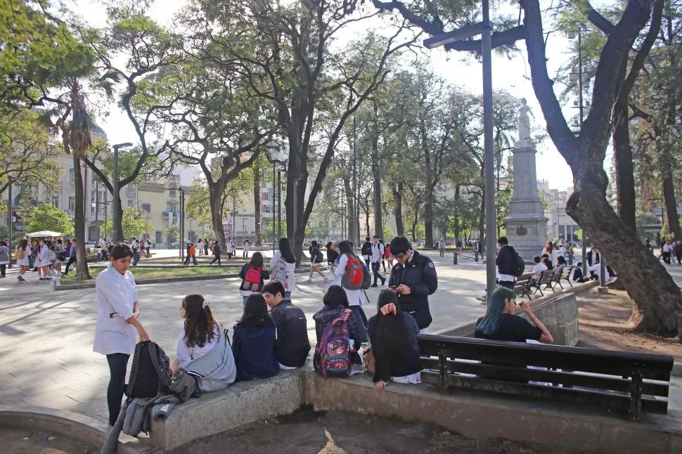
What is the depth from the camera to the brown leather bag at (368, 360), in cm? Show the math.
Edges: (368, 347), (371, 374)
Physical size across the view: about 26.9 cm
Apparent size = sqrt((371 - 368)^2 + (374 - 347)^2) = 27 px
Focal length: about 500 px
Depth = focal length * physical size / apparent size = 500 * 26.9 / 27 = 498.1 cm
